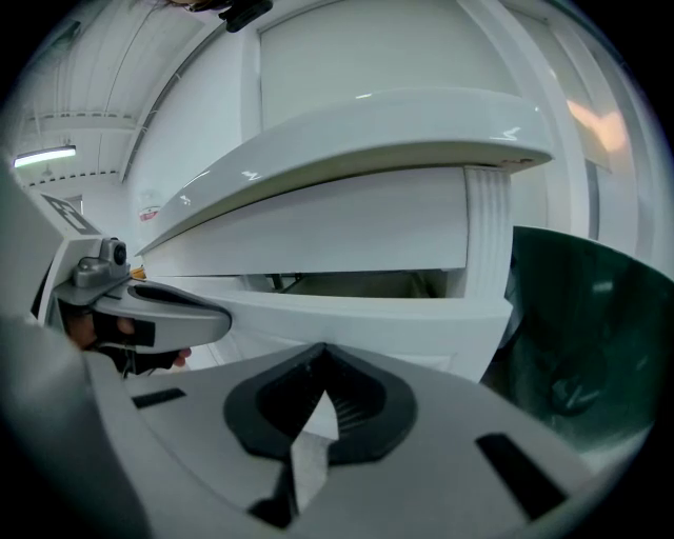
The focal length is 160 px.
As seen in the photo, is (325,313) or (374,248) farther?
(374,248)

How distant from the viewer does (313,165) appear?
10.3 cm

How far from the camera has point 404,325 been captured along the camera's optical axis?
90 millimetres

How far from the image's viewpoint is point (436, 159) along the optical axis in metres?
0.092

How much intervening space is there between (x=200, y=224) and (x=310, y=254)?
195 mm

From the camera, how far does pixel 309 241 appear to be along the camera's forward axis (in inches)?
6.26

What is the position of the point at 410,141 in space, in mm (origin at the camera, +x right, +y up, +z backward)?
(48, 78, -76)

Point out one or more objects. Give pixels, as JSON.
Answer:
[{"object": "dark round bin", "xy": [590, 325]}]

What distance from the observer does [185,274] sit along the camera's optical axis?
10.58 inches

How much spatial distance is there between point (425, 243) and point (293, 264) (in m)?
0.135

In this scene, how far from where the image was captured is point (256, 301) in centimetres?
12.4

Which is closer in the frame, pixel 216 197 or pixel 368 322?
pixel 368 322

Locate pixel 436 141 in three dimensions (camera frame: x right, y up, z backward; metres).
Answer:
(0.064, 0.078, -0.071)

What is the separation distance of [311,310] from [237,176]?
0.133 meters

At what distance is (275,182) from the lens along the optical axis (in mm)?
122

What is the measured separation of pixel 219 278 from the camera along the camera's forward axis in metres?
0.228

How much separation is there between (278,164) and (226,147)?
0.935 metres
